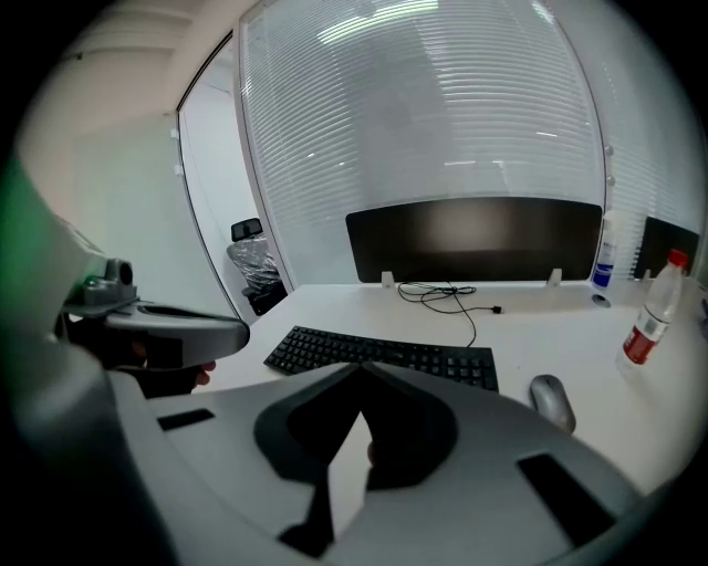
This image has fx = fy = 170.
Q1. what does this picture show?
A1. A fisheye view over a gripper's jaws toward a white office desk with computer accessories and a bottle on it.

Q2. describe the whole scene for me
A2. A gripper's grey jaws fill the foreground, with a white desk beyond them holding a keyboard, a mouse, a coiled cable and a bottle with a red cap. A dark, low panel runs along the back of the desk in front of a glass partition with blinds. To the left, a chair that looks wrapped in plastic is visible through an opening, and another grey gripper-like device is closer to the camera.

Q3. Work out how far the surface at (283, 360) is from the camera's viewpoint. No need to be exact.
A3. 33 cm

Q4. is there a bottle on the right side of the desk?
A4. Yes, there's a bottle on the right side of the desk.

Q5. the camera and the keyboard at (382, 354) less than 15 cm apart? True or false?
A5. false

